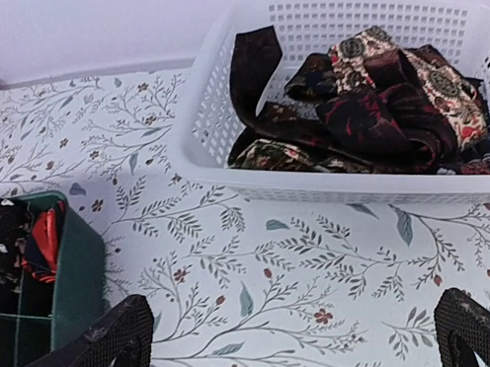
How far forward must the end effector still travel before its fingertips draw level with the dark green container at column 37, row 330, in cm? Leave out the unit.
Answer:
5.6
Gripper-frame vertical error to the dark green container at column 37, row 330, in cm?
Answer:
down by 15.5
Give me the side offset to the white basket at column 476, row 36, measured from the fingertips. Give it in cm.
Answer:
right by 23.5
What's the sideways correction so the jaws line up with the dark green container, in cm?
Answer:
left by 22.8
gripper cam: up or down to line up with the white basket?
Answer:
up
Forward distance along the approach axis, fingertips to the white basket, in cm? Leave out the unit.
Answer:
32.5
